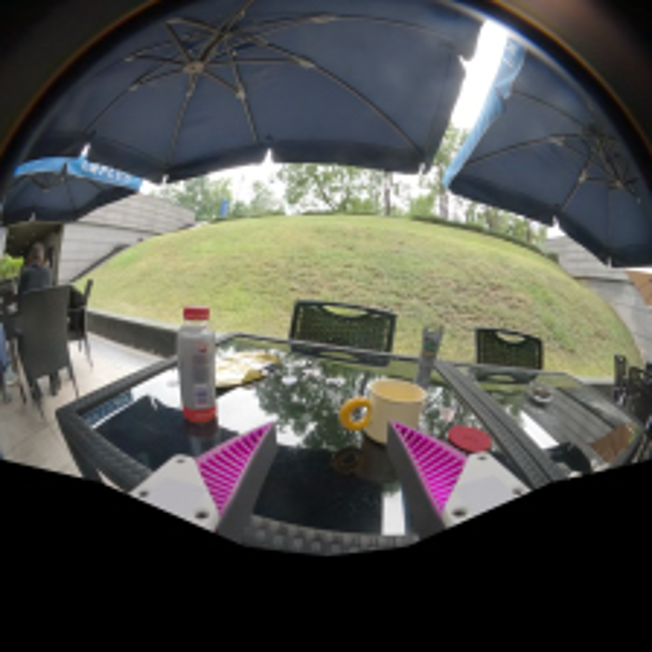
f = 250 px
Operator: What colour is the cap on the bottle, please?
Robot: The bottle's cap is red.
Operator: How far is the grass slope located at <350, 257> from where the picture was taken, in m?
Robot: I'd estimate 4.21 m.
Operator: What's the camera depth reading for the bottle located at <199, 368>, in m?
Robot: The depth is 0.33 m.
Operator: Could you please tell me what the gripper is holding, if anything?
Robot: Nothing, it's empty.
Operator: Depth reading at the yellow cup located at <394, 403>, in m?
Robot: The depth is 0.34 m.
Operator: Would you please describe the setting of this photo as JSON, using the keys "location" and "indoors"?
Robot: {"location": "outdoor patio seating area", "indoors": false}
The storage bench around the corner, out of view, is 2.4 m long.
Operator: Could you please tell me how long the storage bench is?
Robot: 2.4 m
